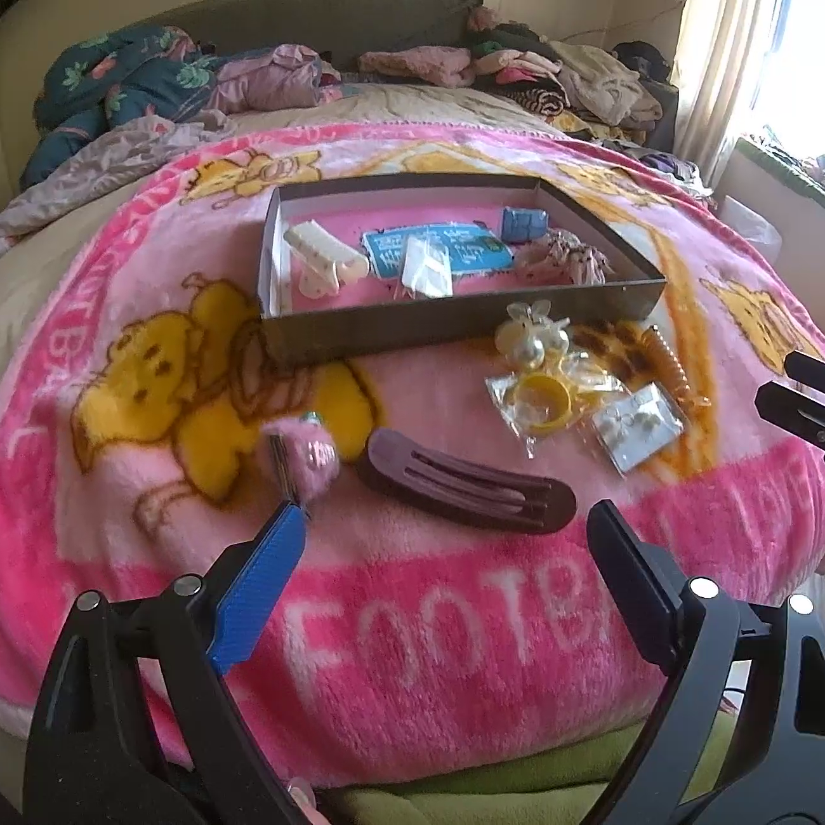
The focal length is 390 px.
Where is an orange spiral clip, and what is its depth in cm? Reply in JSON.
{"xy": [673, 369], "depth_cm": 25.2}
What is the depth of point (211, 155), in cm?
44.3
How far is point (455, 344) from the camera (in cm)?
24.8
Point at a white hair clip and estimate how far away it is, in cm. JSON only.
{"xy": [324, 257], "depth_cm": 23.2}
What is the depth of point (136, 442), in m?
0.16
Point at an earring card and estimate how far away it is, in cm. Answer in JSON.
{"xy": [635, 426], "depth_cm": 22.1}
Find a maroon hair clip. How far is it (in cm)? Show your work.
Position in the image: (464, 486)
Edges: (454, 522), (472, 461)
Size in the image = √((472 − 454)² + (522 − 461)²) = 64 px
Physical size ≈ 3.2 cm
Distance from the camera = focal length × physical size ÷ size in the image = 390 × 3.2 ÷ 64 = 19.5 cm
